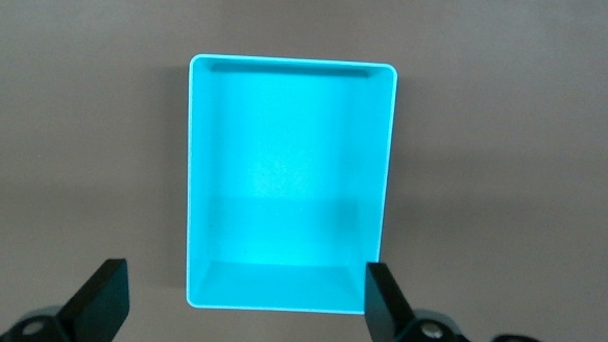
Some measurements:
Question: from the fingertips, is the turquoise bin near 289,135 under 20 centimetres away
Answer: nope

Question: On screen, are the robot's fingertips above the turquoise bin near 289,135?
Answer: nope

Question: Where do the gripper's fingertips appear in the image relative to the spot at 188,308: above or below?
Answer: above

